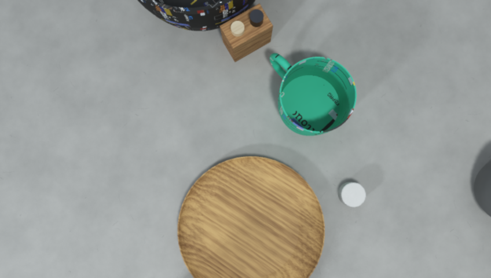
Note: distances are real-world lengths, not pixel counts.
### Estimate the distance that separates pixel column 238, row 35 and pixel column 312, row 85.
13.5 centimetres.

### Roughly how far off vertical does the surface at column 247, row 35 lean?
89°.

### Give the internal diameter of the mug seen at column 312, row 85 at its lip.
9.3 centimetres.

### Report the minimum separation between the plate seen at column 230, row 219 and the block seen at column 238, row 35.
13.9 centimetres.

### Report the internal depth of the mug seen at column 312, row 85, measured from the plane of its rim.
8.1 centimetres.

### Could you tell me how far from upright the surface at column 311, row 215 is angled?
70°.

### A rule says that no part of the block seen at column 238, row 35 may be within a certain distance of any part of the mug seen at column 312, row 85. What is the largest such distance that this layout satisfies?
2.7 centimetres.

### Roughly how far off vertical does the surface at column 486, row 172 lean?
7°.

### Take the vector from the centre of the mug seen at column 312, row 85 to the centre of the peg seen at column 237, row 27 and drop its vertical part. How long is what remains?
13.4 centimetres.

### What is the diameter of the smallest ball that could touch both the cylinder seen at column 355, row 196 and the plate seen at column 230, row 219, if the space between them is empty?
3.0 centimetres.

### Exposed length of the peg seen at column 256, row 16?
1.7 centimetres.

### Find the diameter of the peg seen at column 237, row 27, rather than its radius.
1.8 centimetres.

